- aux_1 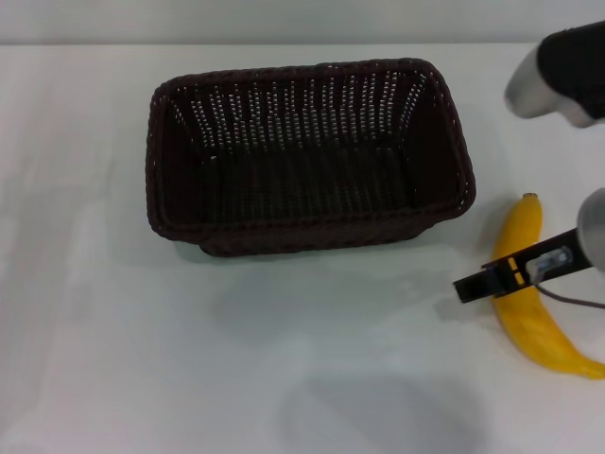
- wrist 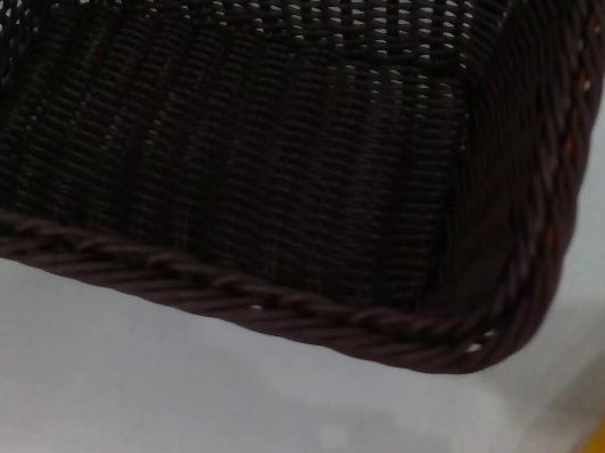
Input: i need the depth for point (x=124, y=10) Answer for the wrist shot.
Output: 397 millimeters
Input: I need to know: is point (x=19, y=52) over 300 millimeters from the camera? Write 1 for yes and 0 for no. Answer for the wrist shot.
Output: 1
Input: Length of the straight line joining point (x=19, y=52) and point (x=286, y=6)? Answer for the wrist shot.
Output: 151 millimeters
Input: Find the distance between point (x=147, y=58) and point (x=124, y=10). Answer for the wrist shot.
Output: 36 millimeters
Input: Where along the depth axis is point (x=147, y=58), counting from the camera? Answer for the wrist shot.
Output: 383 millimeters
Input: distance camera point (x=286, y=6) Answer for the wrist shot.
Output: 362 millimeters
